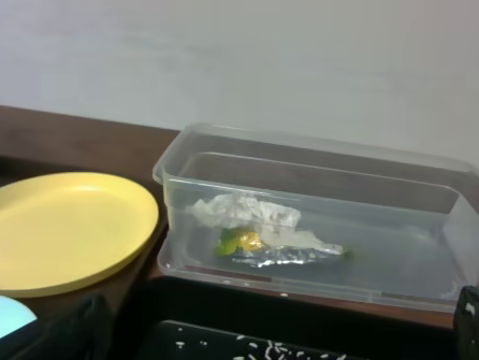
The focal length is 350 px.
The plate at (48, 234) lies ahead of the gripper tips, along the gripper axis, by 22.2 centimeters.
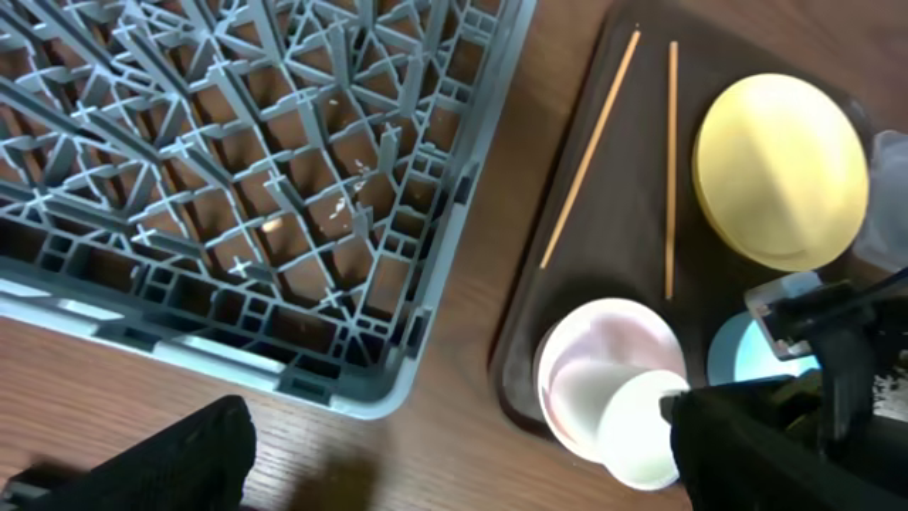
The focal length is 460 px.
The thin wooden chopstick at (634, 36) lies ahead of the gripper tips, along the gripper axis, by 39.7 centimeters.
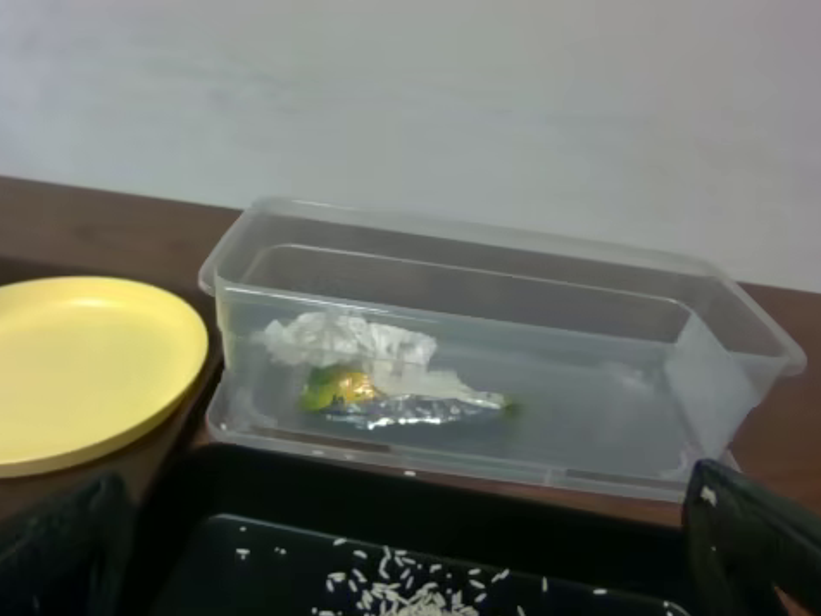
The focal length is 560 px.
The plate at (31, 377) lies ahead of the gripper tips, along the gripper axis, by 22.2 centimeters.
